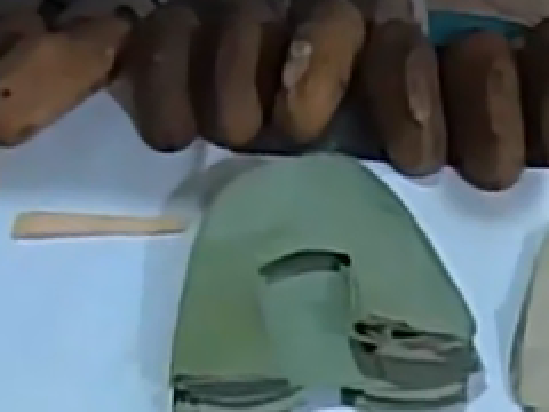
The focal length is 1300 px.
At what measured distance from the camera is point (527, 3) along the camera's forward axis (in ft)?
3.824

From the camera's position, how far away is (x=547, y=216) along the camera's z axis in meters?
0.826

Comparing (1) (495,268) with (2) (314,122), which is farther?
(2) (314,122)

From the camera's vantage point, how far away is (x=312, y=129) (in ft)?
2.893

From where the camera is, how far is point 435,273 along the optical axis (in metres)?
0.763

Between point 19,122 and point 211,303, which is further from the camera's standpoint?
point 19,122

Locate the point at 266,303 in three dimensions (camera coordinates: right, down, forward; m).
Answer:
(-0.005, 0.057, 0.767)

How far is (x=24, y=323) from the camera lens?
2.651ft

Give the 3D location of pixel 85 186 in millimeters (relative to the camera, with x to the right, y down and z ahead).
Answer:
(-128, -13, 882)

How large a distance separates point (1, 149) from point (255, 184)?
190 mm

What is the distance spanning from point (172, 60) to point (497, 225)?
24.7 centimetres

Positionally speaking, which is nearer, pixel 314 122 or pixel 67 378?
pixel 67 378

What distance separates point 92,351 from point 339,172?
189 mm

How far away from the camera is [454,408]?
0.738 m

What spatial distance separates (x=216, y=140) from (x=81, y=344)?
0.589ft

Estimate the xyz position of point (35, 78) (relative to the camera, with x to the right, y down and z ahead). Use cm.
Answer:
(-16.7, -8.9, 90.7)

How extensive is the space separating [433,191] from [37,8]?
386mm

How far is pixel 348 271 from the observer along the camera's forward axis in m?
0.778

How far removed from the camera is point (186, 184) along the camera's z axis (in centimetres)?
86.8

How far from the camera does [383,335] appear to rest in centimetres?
73.4

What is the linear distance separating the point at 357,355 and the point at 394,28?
0.271 m
